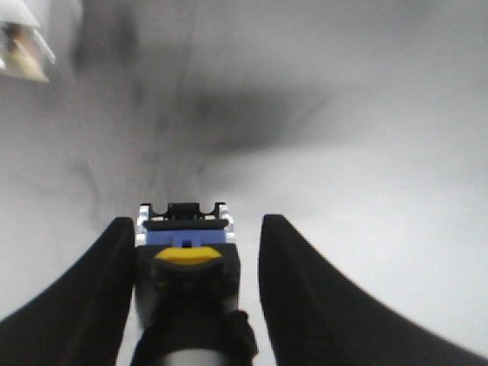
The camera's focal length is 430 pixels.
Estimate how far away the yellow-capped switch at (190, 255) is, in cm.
10.4
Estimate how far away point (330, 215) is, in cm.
19.5
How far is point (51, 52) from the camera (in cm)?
18.1
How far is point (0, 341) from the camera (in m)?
0.064
